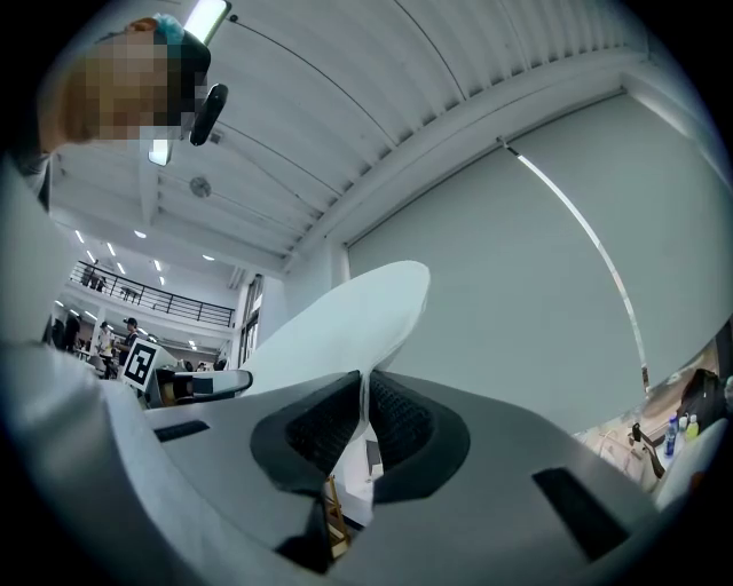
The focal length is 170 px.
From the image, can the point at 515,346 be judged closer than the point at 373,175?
Yes

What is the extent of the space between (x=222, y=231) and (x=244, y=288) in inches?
177.96

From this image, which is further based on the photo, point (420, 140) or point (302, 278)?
point (302, 278)

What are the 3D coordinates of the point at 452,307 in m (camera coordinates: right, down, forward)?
(0.485, 0.097, 0.917)

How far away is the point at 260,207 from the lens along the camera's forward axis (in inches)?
61.49

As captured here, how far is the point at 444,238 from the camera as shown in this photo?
3.485 ft

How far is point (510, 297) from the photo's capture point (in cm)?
71.8

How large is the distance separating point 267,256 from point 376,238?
5.132ft

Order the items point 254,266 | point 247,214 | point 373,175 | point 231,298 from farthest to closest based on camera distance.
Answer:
point 231,298
point 254,266
point 247,214
point 373,175

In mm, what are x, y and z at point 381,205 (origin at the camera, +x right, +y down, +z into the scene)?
(134, -762, 1463)

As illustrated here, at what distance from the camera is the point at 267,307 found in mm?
2583

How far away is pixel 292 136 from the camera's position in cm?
103.9

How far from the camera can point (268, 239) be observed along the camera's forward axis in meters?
1.984

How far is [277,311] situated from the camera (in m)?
2.201

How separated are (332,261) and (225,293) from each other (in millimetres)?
6090

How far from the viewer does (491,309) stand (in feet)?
2.519

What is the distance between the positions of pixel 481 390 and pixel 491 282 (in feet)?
1.825
